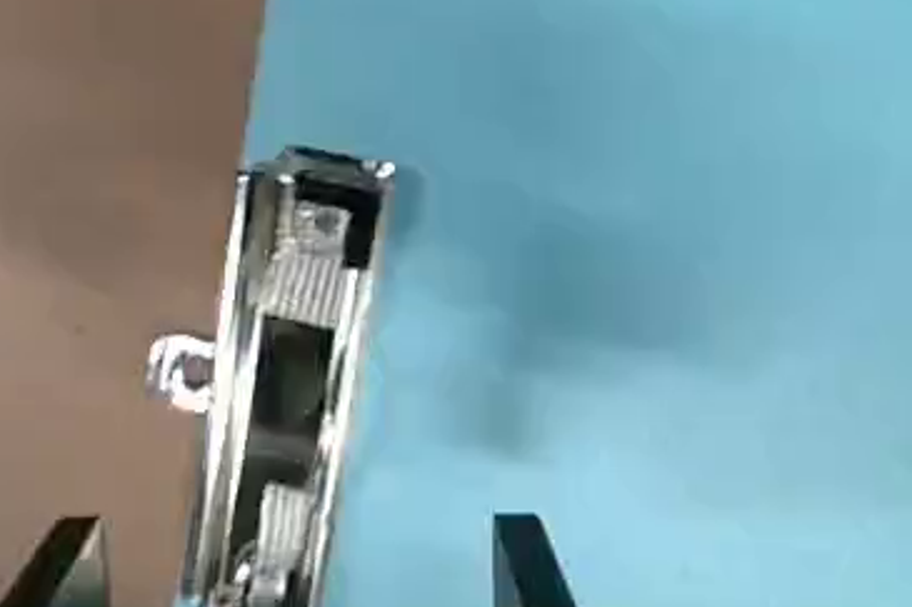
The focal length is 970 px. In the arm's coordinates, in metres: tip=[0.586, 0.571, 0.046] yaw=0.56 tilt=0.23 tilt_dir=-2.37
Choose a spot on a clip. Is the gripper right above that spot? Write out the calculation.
Clip: at (283, 395)
Where the gripper would land: (341, 479)
Gap right in the picture: about -0.010 m
Gap up in the picture: about 0.017 m
Picture right, in the arm's axes = (cos(yaw), sin(yaw)) = (cos(0.56), sin(0.56)) = (0.847, 0.531)
Picture up, in the arm's axes = (-sin(yaw), cos(yaw)) = (-0.531, 0.847)
Move = gap right * picture right + gap up * picture up = -0.010 * (0.847, 0.531) + 0.017 * (-0.531, 0.847) = (-0.017, 0.009) m
Target = tip + move = (0.586, 0.571) + (-0.017, 0.009) = (0.569, 0.580) m
Distance to move = sqrt((-0.017)^2 + 0.009^2) = 0.019 m
Lined up (within 0.02 m)? 0.019 < 0.02, so yes
